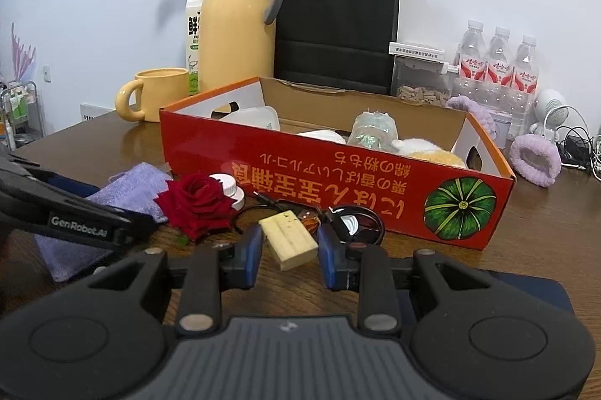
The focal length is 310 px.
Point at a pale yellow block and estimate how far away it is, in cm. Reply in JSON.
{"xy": [289, 233], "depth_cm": 14.9}
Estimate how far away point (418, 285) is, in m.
0.080
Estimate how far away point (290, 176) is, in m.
0.265
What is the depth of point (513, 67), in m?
0.502
